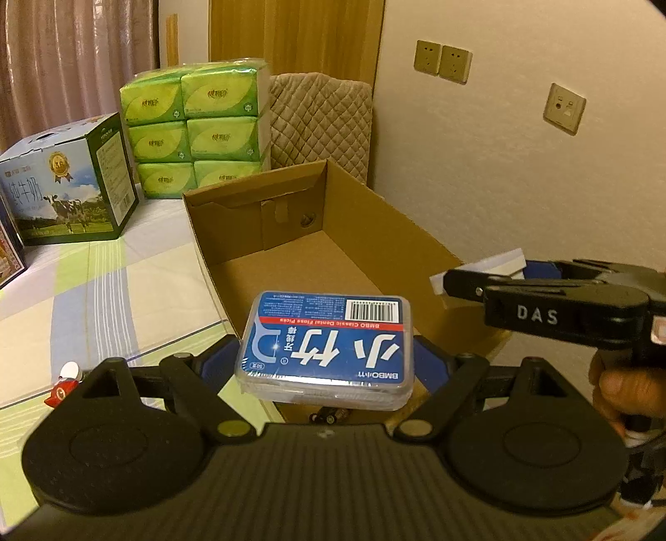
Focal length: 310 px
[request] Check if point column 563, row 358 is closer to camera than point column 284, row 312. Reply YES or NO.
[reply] NO.
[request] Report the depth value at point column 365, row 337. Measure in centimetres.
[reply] Around 13.7 cm.
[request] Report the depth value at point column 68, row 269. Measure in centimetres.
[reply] Around 40.1 cm.
